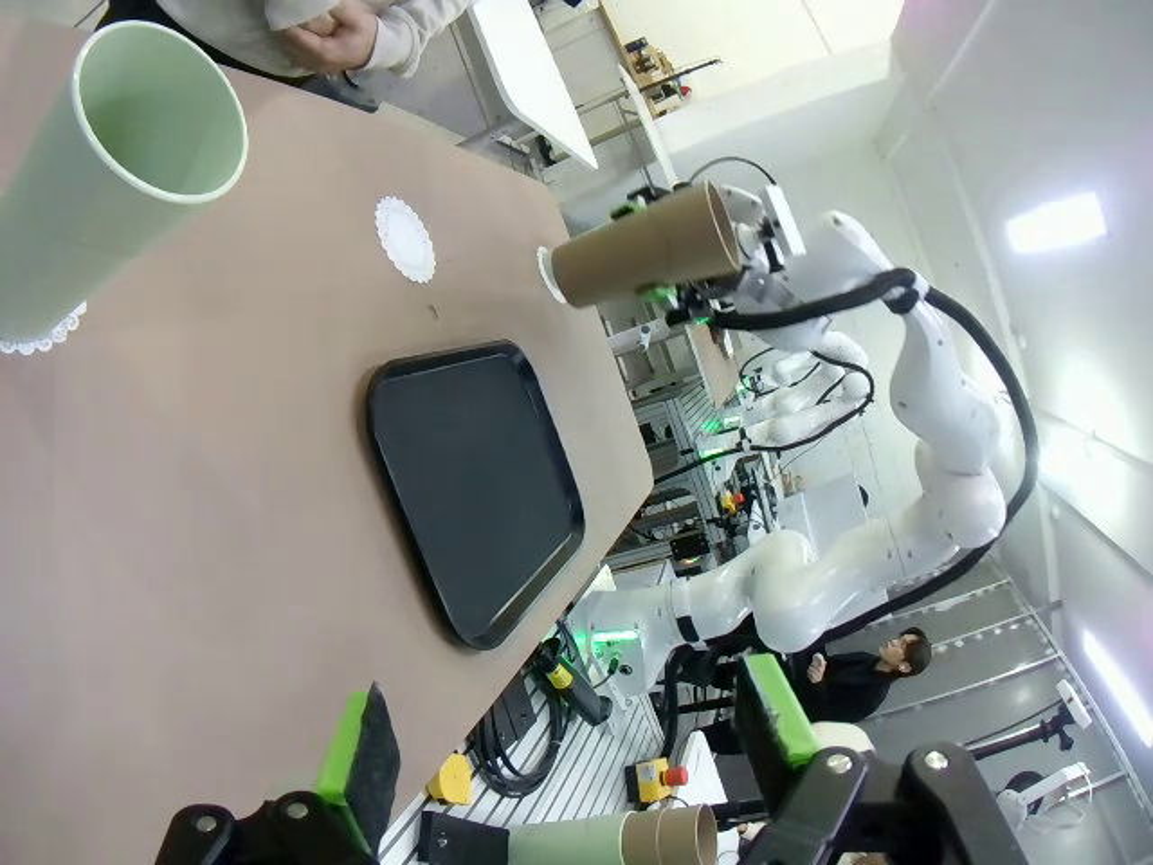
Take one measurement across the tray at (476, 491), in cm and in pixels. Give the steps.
Physical span: about 26.5 cm
Edge pixels: (431, 354), (527, 608)
Span in the image = sqrt((527 - 431)^2 + (608 - 354)^2) = 272 px
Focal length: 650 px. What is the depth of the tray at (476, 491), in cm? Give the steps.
Depth = focal length * physical span / span in the image = 650 * 26.5 / 272 = 63.3 cm
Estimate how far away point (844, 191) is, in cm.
435.1
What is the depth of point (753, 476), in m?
2.721
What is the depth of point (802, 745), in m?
0.107
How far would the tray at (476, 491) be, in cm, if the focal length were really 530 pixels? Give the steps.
Depth = focal length * physical span / span in the image = 530 * 26.5 / 272 = 51.6 cm
